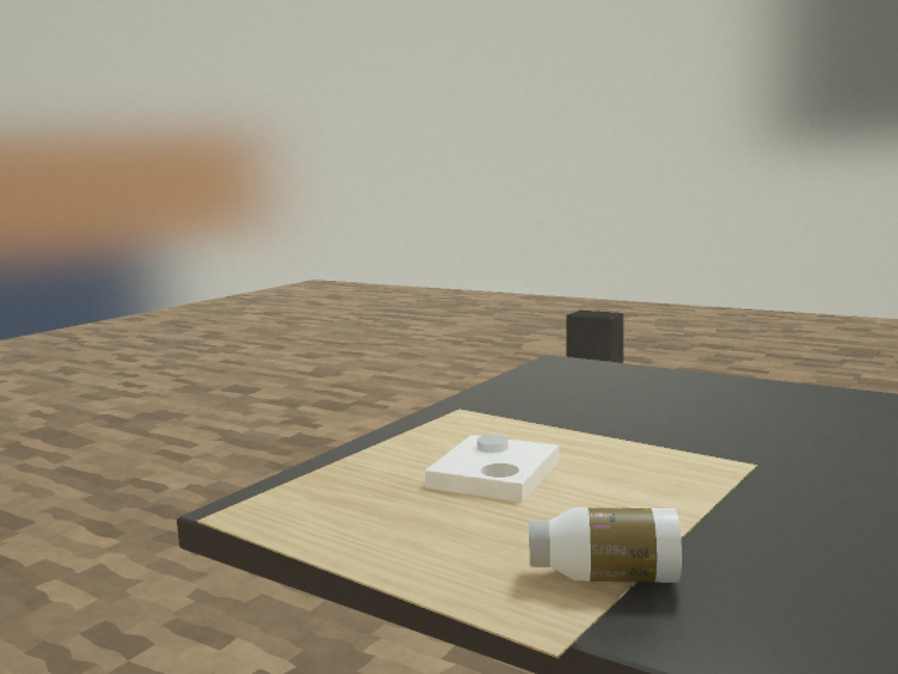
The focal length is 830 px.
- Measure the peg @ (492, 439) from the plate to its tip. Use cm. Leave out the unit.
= 0.8
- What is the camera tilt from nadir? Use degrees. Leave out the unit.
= 78
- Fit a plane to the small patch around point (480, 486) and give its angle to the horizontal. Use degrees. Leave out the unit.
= 89
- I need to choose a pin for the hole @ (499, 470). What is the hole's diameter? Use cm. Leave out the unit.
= 3.3
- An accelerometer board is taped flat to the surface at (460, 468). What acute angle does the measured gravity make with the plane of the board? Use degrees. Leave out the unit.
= 89
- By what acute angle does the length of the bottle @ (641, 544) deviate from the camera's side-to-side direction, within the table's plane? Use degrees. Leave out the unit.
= 6
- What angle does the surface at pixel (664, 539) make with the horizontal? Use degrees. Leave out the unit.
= 56
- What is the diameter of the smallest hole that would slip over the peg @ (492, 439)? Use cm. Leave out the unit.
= 2.8
